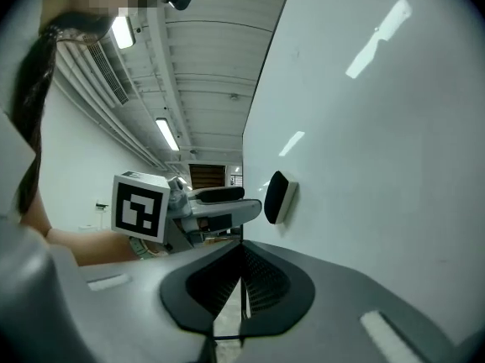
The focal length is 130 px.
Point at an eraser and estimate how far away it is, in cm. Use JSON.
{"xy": [279, 197], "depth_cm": 23.5}
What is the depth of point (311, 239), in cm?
17.2
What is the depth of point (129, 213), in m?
0.096
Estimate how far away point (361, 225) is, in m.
0.095
